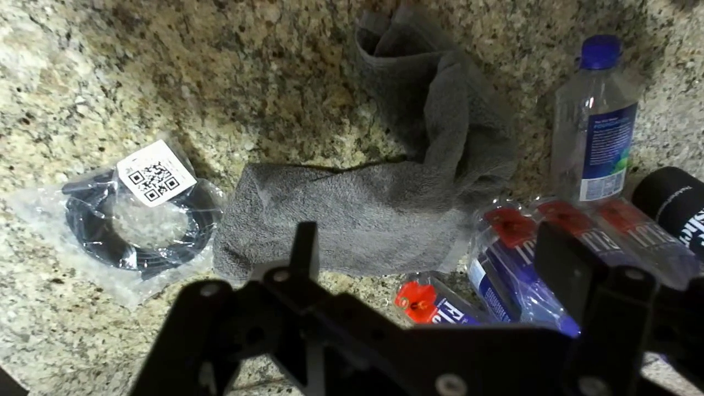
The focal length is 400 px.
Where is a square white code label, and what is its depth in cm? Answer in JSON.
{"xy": [157, 171], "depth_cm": 36.6}
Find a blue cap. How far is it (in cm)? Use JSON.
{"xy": [600, 54], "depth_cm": 40.2}
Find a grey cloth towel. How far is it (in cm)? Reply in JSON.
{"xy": [352, 219], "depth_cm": 34.9}
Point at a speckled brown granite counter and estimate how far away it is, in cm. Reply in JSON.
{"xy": [263, 88], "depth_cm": 37.5}
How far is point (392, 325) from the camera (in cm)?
8.8
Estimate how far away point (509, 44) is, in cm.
39.7
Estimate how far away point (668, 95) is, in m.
0.47
